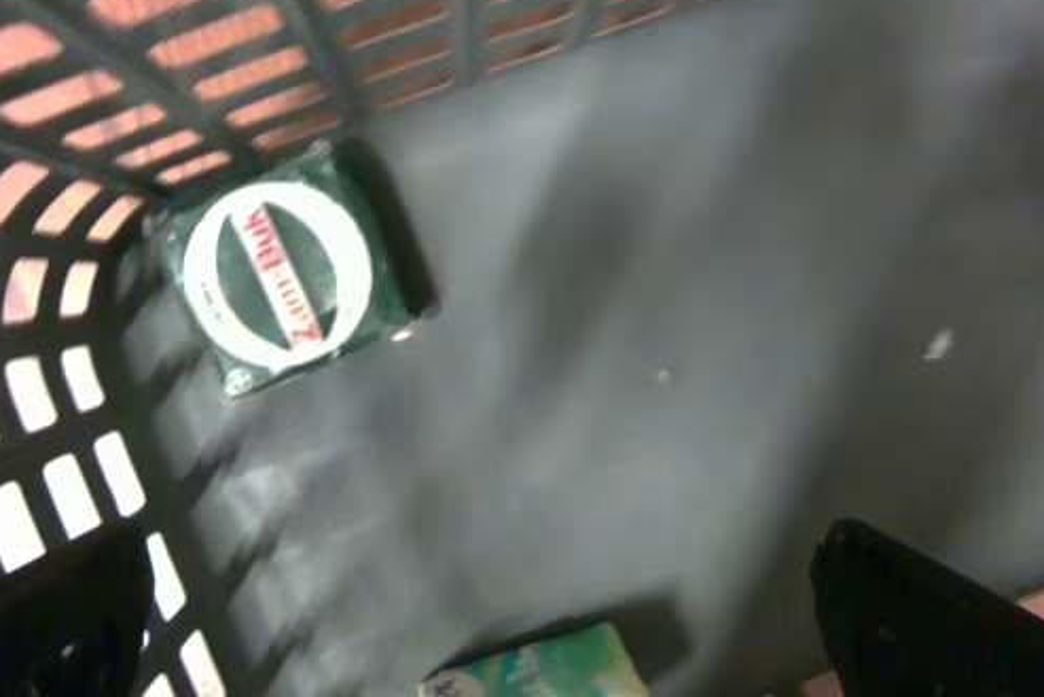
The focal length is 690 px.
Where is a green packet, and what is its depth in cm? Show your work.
Position in the image: (267, 248)
Edge pixels: (190, 309), (380, 231)
Apparent size = sqrt((380 - 190)**2 + (309 - 231)**2) = 205 px
Physical size ~ 6.2 cm
Distance from the camera = focal length * physical size / apparent size = 690 * 6.2 / 205 = 20.9 cm
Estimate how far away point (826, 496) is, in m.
0.250
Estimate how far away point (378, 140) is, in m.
0.224
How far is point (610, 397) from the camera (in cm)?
24.4
